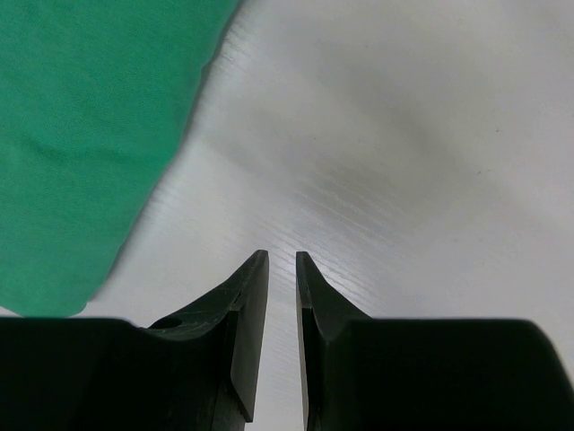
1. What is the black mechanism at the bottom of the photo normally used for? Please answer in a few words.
Grasping and holding objects
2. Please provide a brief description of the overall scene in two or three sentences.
Green fabric lies on a plain, pale surface and extends beyond the upper left of the view. Black gripper parts enter from the bottom edge, and soft shadows fall across the otherwise bare surface.
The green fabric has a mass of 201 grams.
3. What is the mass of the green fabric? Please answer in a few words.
201 grams
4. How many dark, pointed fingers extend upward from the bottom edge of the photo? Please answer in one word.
Two
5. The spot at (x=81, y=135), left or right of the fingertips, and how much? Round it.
8 centimeters left.
